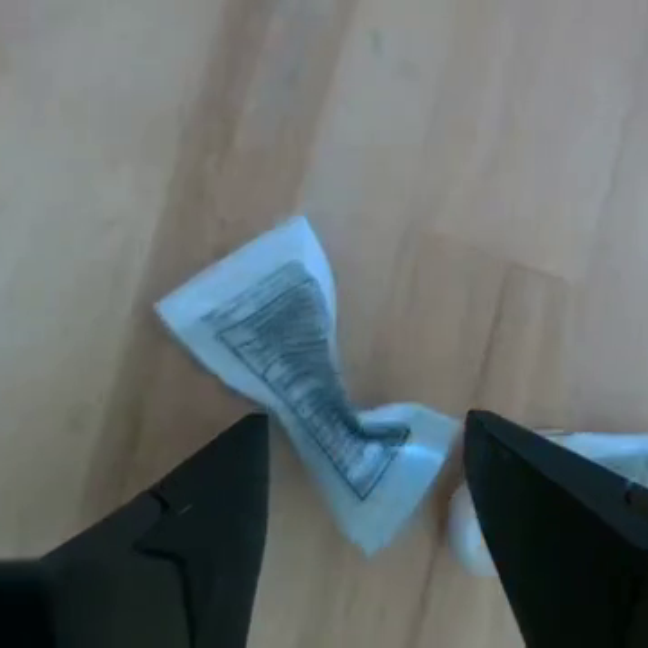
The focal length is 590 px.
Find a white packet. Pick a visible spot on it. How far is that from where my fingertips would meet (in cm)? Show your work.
Where the fingertips would meet: at (363, 432), depth ≈ 11.0 cm
White packet: at (251, 315), depth ≈ 10.9 cm
Forward = object depth − fingertip depth = 10.9 − 11.0 = -0.1 cm
Right of the fingertips ≈ -2.1 cm
Down from the fingertips ≈ -2.2 cm
Straight-line distance = √(forward² + right² + down²) = √((-0.1)² + (-2.1)² + (-2.2)²) = 3.0 cm
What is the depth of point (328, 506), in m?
0.12
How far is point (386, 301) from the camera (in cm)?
12.2
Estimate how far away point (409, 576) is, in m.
0.12
